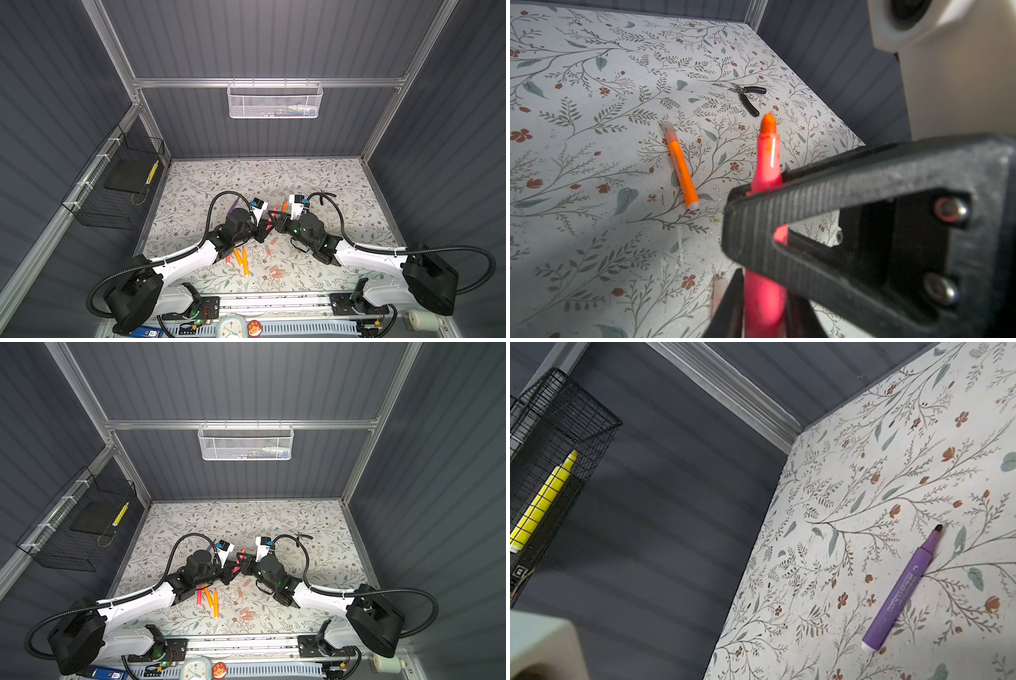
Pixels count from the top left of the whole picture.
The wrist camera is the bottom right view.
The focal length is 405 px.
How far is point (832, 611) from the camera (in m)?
0.44
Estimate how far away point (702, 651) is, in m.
0.68
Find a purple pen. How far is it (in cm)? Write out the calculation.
Position in the image: (902, 588)
Opposite edges: (868, 648), (942, 525)
Span in the image = √((942 − 868)² + (648 − 525)²) = 144 px
Physical span ≈ 12.0 cm
Depth = focal length × physical span ÷ span in the image = 405 × 12.0 ÷ 144 = 33.8 cm
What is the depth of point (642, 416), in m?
0.67
